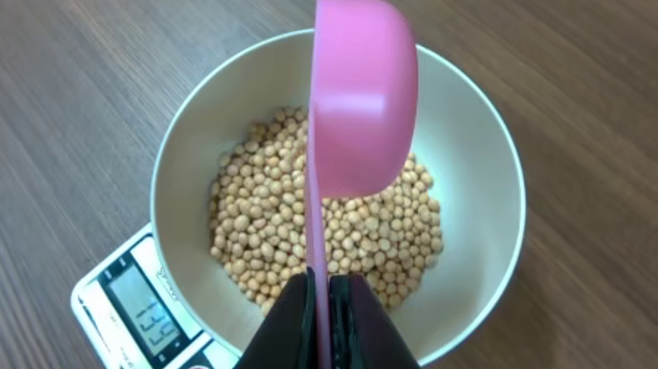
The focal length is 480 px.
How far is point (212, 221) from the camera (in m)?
0.257
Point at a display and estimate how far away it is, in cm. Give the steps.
Pixel: (149, 316)
Opposite edges: (122, 273), (167, 344)
Size in pixels = √((167 - 122)² + (344 - 273)²) = 84 px
Real size ≈ 4.9 cm
Distance from the camera = focal length · real size / size in pixels = 480 · 4.9 / 84 = 28.0 cm
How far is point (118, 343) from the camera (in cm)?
26.2
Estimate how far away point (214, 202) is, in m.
0.264
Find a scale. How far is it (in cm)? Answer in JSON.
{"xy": [159, 352], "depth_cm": 25.8}
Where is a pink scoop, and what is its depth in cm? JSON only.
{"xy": [365, 71], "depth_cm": 11.8}
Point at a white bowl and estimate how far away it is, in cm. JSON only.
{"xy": [462, 146], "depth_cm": 25.1}
